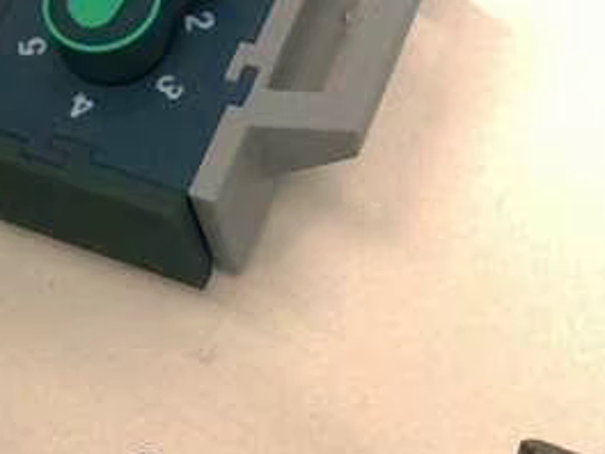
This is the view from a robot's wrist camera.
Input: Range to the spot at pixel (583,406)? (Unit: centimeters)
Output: 38.4 centimeters
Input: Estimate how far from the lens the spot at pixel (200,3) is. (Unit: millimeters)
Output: 356 millimeters
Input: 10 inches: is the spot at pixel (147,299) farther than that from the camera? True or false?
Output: true
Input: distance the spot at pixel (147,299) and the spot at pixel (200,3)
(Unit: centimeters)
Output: 12.7 centimeters
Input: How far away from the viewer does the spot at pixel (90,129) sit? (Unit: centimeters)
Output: 33.9 centimeters
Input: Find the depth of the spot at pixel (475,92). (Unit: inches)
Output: 17.3 inches
